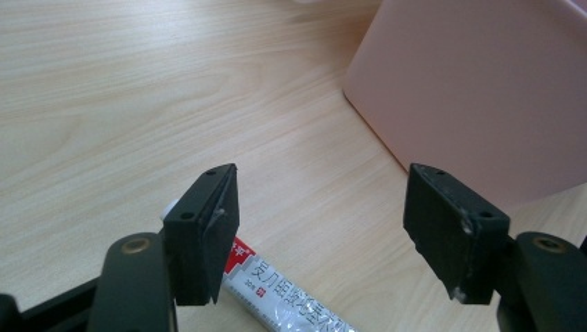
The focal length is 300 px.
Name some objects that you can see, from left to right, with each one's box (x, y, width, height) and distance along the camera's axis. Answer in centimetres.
white toothpaste tube: [223, 238, 133, 94]; 14.0 cm
pink plastic box: [343, 0, 244, 210]; 15.3 cm

